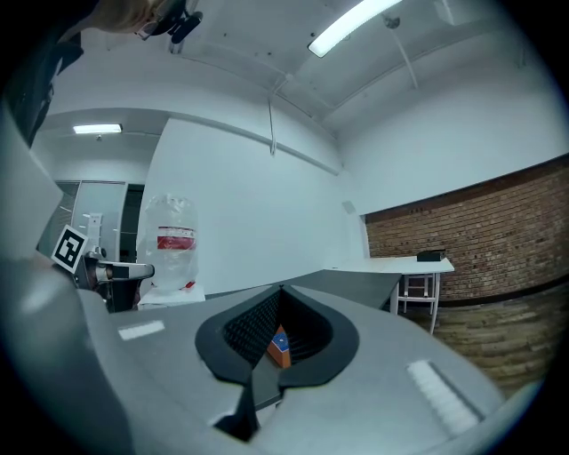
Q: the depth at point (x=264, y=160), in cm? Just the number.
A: 119.9
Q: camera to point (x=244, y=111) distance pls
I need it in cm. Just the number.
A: 111.0
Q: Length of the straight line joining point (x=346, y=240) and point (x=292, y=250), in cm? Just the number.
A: 94.8
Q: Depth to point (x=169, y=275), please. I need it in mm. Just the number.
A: 445
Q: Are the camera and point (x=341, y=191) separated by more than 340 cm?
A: no
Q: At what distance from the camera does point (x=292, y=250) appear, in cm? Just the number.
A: 119.9
